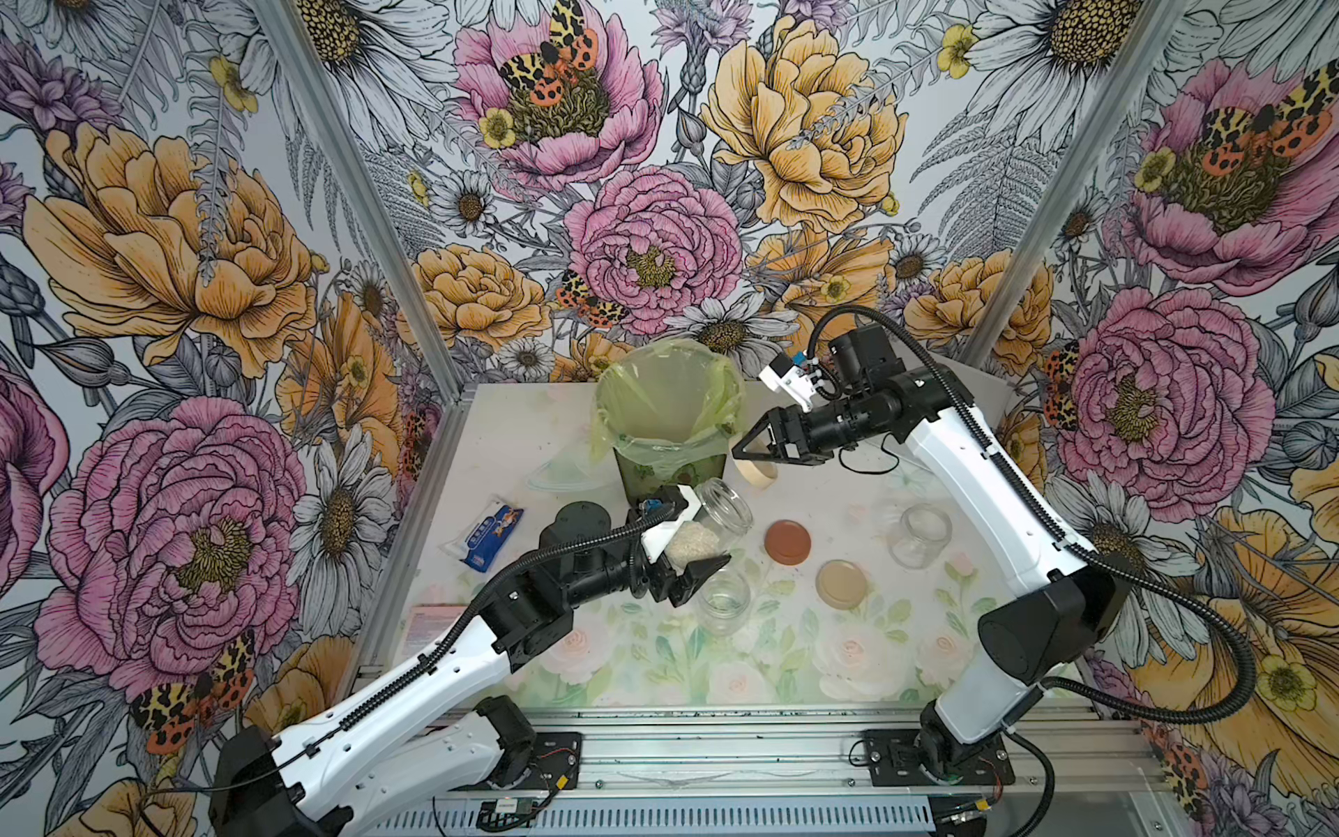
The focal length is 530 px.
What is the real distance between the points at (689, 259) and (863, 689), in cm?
81.0
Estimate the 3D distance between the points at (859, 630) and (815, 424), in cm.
42.7
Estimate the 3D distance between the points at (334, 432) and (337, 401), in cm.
5.2
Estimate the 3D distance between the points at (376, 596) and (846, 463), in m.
0.856
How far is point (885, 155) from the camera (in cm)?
88.7
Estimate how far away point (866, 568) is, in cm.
94.3
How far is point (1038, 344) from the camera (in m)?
1.005
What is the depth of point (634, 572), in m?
0.600
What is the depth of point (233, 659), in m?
0.663
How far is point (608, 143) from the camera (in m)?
0.872
